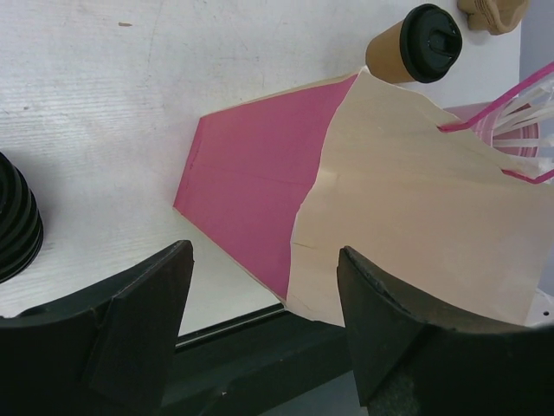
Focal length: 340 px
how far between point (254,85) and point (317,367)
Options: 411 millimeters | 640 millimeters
411 millimeters
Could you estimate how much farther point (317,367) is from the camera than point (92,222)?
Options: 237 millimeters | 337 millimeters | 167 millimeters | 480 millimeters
167 millimeters
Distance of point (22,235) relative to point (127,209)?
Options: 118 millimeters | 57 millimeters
118 millimeters
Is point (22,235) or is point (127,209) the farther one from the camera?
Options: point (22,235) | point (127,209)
point (127,209)
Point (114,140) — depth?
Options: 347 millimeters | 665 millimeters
347 millimeters
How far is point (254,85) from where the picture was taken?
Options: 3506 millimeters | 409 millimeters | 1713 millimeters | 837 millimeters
409 millimeters
